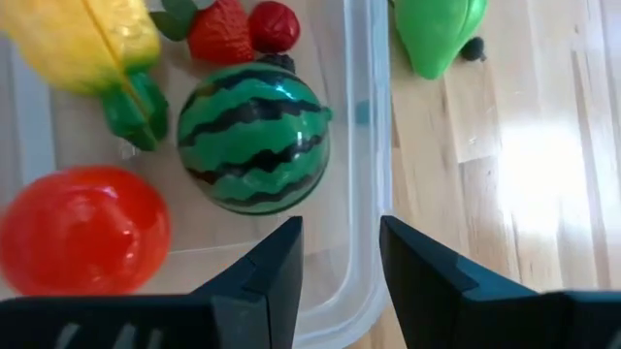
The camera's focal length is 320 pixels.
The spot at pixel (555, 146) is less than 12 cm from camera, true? No
